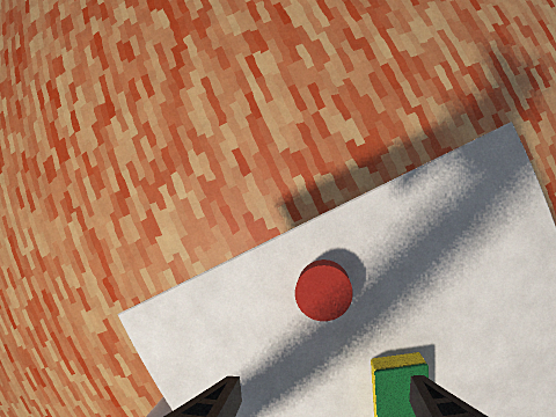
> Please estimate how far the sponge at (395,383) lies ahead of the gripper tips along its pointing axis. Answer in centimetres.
22.4 cm
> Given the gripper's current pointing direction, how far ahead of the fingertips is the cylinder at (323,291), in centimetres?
22.1 cm
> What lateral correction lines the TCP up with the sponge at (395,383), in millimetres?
right by 71 mm
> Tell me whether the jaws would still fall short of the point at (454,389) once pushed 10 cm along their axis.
yes
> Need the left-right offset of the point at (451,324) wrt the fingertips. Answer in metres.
right by 0.142 m
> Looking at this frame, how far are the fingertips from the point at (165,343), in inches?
13.2 in
